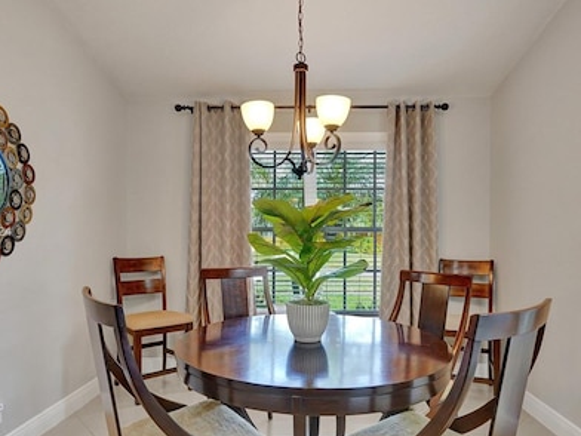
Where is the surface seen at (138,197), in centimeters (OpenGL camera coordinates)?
(-137, 18, -384)

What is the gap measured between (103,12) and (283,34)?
1.20 metres

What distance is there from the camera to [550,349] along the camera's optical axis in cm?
265

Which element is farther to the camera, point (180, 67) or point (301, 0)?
point (180, 67)

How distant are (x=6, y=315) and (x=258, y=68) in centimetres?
242

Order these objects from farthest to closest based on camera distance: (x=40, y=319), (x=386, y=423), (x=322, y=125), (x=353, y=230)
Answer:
(x=353, y=230) > (x=40, y=319) > (x=322, y=125) > (x=386, y=423)

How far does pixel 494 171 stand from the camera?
3.60 metres

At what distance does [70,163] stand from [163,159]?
3.19ft

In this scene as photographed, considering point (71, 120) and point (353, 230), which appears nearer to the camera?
point (71, 120)

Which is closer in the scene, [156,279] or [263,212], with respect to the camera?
[263,212]

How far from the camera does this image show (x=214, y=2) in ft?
9.00

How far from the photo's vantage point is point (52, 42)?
277 centimetres

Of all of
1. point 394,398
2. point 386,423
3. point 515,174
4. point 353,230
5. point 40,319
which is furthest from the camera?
point 353,230

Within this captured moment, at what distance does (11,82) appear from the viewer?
94.6 inches

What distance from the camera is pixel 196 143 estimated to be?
3689 millimetres

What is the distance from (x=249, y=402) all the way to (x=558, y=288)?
2.21 meters

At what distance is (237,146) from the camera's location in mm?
3730

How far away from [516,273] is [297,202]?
191cm

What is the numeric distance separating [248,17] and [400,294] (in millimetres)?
2060

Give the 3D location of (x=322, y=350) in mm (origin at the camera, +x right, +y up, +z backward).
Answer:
(129, -535, -1669)

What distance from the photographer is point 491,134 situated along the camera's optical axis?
366 cm

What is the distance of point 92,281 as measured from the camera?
321cm

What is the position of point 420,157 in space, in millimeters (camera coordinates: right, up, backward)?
(1105, 506, -3583)
